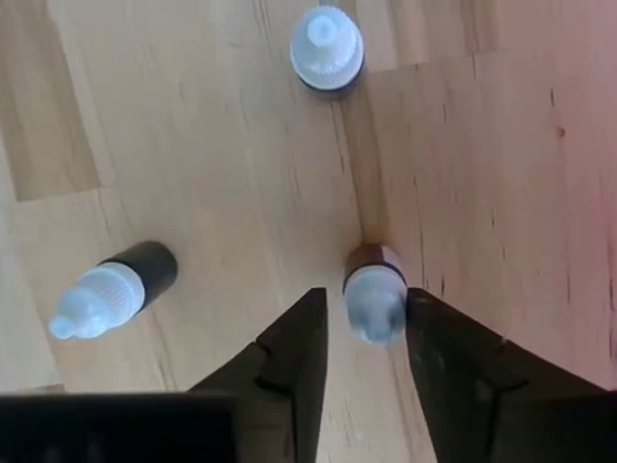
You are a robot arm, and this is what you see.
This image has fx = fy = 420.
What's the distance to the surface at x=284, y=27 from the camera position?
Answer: Depth: 12.9 centimeters.
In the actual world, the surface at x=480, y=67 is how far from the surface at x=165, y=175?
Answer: Just about 10.7 centimeters.
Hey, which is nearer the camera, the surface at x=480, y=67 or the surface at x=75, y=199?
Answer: I'd say the surface at x=480, y=67.
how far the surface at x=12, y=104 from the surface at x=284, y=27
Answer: approx 9.4 centimeters
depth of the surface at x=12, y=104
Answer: Around 14.2 centimeters.
